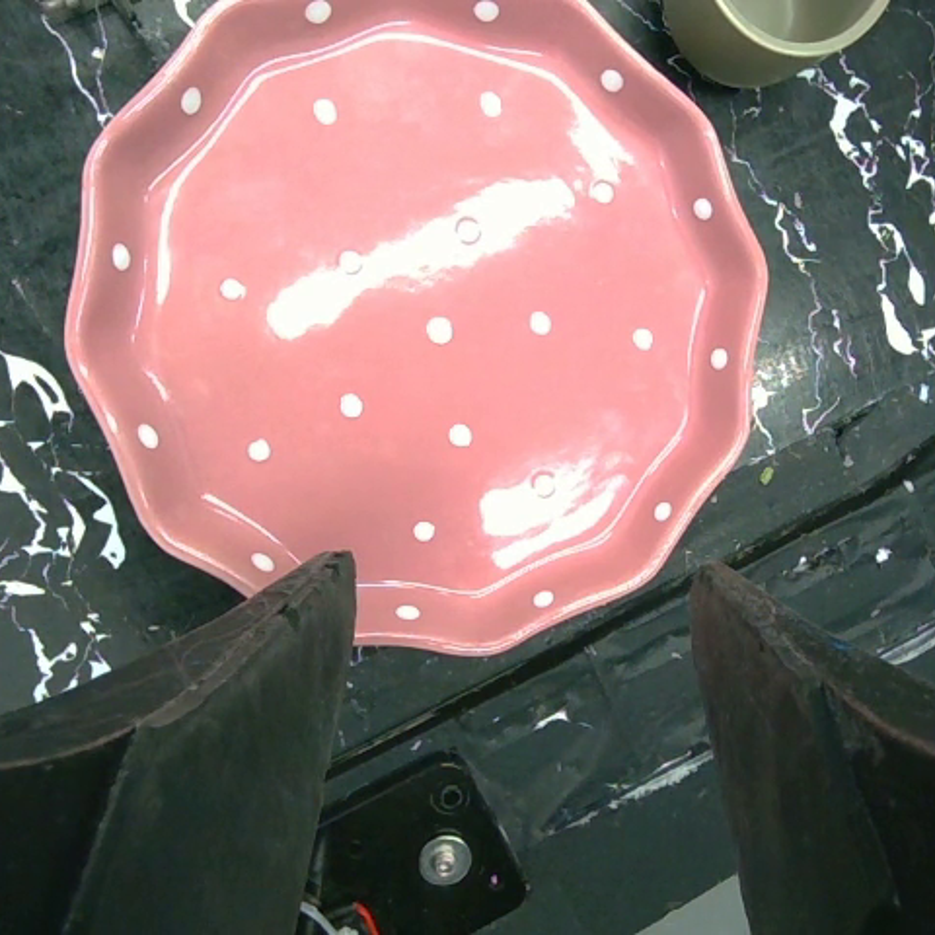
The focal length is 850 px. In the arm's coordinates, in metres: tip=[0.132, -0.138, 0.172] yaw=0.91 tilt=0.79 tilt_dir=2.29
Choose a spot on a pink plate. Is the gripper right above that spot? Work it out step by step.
Pink plate: at (417, 291)
Going straight down, the gripper lands at: (457, 496)
Offset right in the image ≈ -0.011 m
Offset up in the image ≈ 0.061 m
Image right, in the arm's axes = (cos(yaw), sin(yaw)) = (cos(0.91), sin(0.91)) = (0.614, 0.790)
Image up, in the arm's axes = (-sin(yaw), cos(yaw)) = (-0.790, 0.614)
Move = offset right × image right + offset up × image up = -0.011 × (0.614, 0.790) + 0.061 × (-0.790, 0.614) = (-0.055, 0.029) m
Goal = tip + move = (0.132, -0.138) + (-0.055, 0.029) = (0.077, -0.109) m
Distance to move = √((-0.055)² + 0.029²) = 0.062 m
Lined up (within 0.02 m)? 0.062 ≥ 0.02, so no
